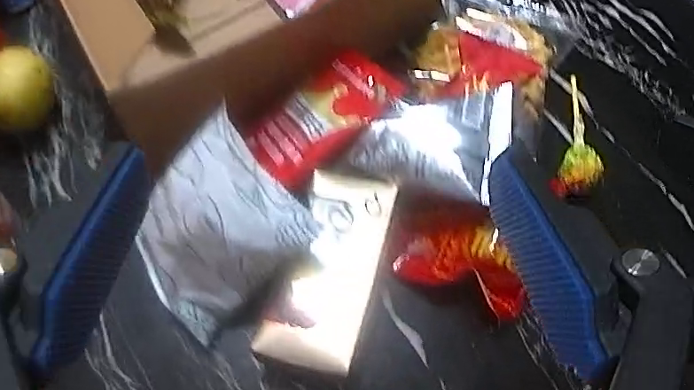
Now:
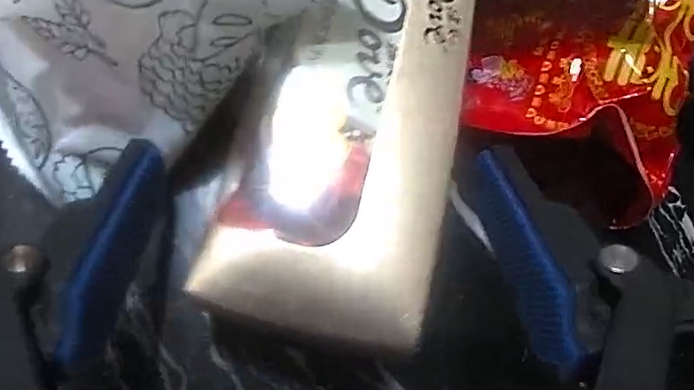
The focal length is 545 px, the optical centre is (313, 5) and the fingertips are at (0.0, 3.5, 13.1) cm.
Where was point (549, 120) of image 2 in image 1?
[442, 273]
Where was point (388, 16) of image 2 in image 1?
[345, 226]
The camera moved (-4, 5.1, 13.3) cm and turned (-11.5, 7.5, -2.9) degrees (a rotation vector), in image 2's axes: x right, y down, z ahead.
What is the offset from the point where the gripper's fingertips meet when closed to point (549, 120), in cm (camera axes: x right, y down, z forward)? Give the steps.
In image 1: (442, 273)
Lens distortion: noticeable, but triangulation still works here
Without the rotation = (442, 273) rotated by (11.5, -7.5, 2.9) degrees = (352, 148)
Shift in x = 352 - 549 = -197 px
Pixels from centre = 352 - 313 = 39 px
Depth = (focal length × move right - pixels from centre × move ahead) / shift = (545 × (-4) - 39 × 13.3) / (-197) = (-2180 - 518.7) / (-197) = -2698.7 / (-197) = 13.7 cm
Right of the camera ≈ 6.4 cm
Down from the camera ≈ 3.1 cm
Offset = (right, down, depth) - fingertips = (6.4, 3.1, 13.7) - (0.0, 3.5, 13.1) = (6.4, -0.4, 0.6) cm
Would closing now pinch that exact spot? no
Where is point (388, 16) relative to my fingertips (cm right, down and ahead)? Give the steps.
In image 1: (345, 226)
Lens distortion: small
Without the rotation = (345, 226) rotated by (11.5, -7.5, 2.9) degrees = (266, 106)
Shift in x = 266 - 388 = -122 px
Pixels from centre = 266 - 313 = -47 px
Depth = (focal length × move right - pixels from centre × move ahead) / shift = (545 × (-4) - (-47) × 13.3) / (-122) = (-2180 - (-625.1)) / (-122) = -1554.9 / (-122) = 12.7 cm
Right of the camera = (x - centre x) × depth / focal length = (388 - 313) × 12.7 / 545 = 1.7 cm
Down from the camera = (y - centre y) × depth / focal length = (16 - 5) × 12.7 / 545 = 0.3 cm
Offset = (right, down, depth) - fingertips = (1.7, 0.3, 12.7) - (0.0, 3.5, 13.1) = (1.7, -3.2, -0.4) cm
Would closing now pinch that exact spot? no
